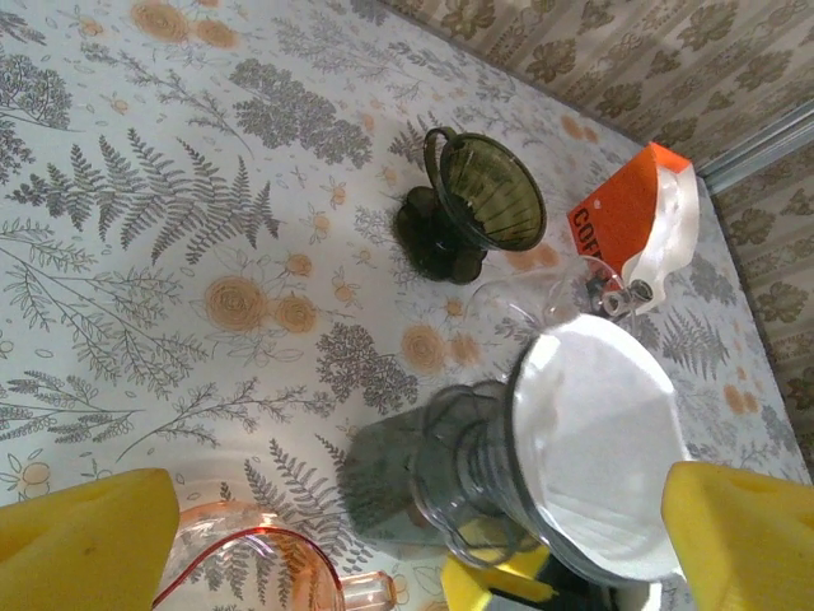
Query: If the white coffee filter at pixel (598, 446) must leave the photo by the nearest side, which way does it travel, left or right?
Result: right
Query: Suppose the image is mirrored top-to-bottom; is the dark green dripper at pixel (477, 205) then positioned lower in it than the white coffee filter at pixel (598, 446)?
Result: yes
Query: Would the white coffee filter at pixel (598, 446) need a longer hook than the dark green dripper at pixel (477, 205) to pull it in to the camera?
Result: no
